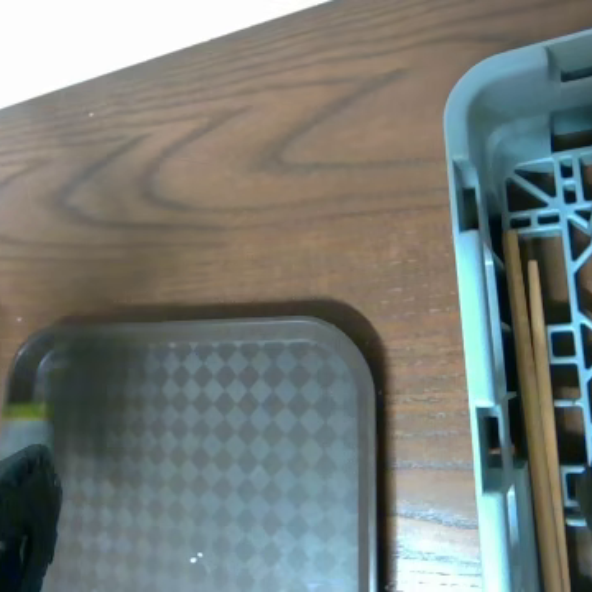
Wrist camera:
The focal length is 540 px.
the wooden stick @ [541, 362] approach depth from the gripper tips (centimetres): 15.1
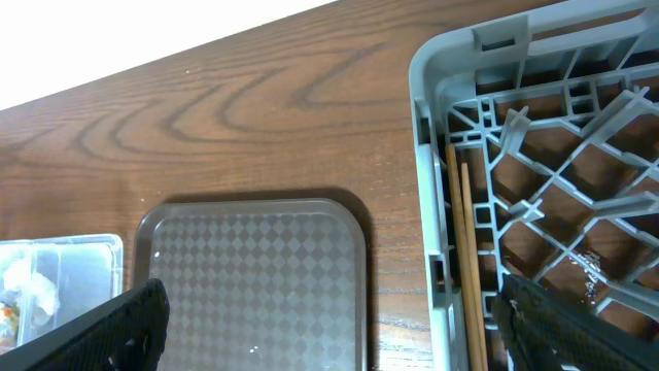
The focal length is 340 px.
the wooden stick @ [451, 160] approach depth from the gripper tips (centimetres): 18.5
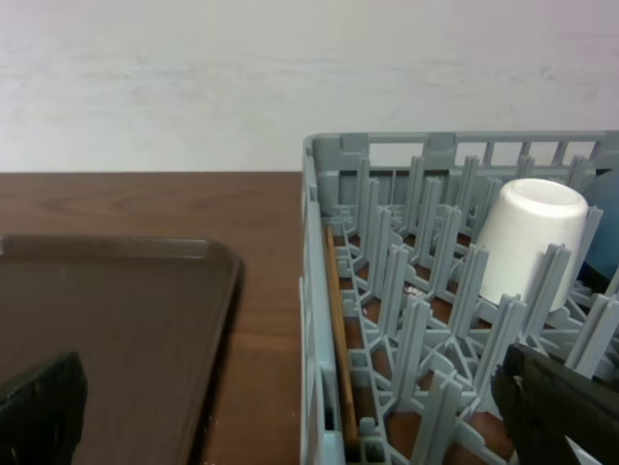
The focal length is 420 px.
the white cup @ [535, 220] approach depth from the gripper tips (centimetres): 19.3
